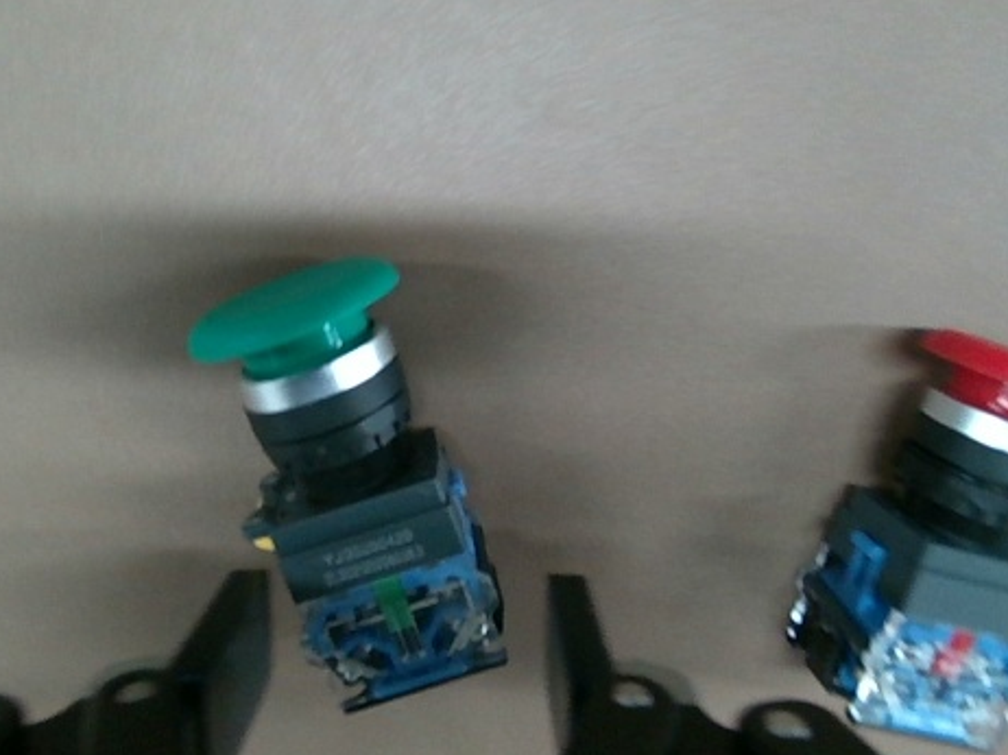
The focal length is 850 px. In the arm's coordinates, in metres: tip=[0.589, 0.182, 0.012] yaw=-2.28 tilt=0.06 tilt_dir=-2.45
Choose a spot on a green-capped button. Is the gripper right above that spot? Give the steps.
Green-capped button: at (334, 485)
Going straight down, the gripper lands at: (412, 620)
Offset right in the image ≈ -0.013 m
Offset up in the image ≈ 0.031 m
Image right, in the arm's axes = (cos(yaw), sin(yaw)) = (cos(-2.28), sin(-2.28)) = (-0.651, -0.759)
Image up, in the arm's axes = (-sin(yaw), cos(yaw)) = (0.759, -0.651)
Move = offset right · image right + offset up · image up = -0.013 · (-0.651, -0.759) + 0.031 · (0.759, -0.651) = (0.032, -0.010) m
Target = tip + move = (0.589, 0.182) + (0.032, -0.010) = (0.621, 0.172) m
Distance to move = √(0.032² + (-0.010)²) = 0.034 m
Lined up (within 0.02 m)? 0.034 ≥ 0.02, so no
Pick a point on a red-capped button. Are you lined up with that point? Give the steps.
Red-capped button: at (969, 529)
Going straight down, the gripper lands at: (412, 620)
Offset right in the image ≈ 0.110 m
Offset up in the image ≈ 0.016 m
Image right, in the arm's axes = (cos(yaw), sin(yaw)) = (cos(-2.28), sin(-2.28)) = (-0.651, -0.759)
Image up, in the arm's axes = (-sin(yaw), cos(yaw)) = (0.759, -0.651)
Move = offset right · image right + offset up · image up = 0.110 · (-0.651, -0.759) + 0.016 · (0.759, -0.651) = (-0.059, -0.094) m
Target = tip + move = (0.589, 0.182) + (-0.059, -0.094) = (0.530, 0.088) m
Distance to move = √((-0.059)² + (-0.094)²) = 0.111 m
Lined up (within 0.02 m)? 0.111 ≥ 0.02, so no
